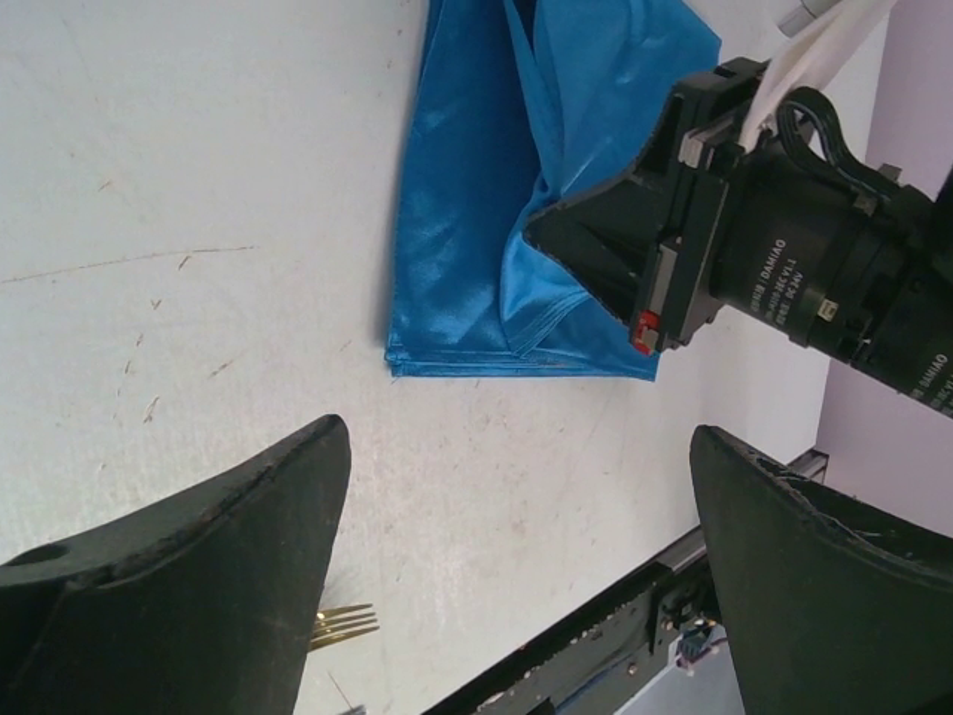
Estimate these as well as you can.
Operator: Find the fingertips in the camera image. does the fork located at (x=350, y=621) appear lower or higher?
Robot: The fork located at (x=350, y=621) is lower in the camera image.
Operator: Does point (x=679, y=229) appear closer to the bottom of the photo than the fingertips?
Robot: No.
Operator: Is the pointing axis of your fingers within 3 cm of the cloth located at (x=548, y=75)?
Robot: No.
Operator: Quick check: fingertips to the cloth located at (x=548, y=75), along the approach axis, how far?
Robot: 10.8 in or so.
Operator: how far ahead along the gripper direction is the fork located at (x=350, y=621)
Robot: Still 1.2 in.
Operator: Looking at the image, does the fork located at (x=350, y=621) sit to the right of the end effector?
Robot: No.
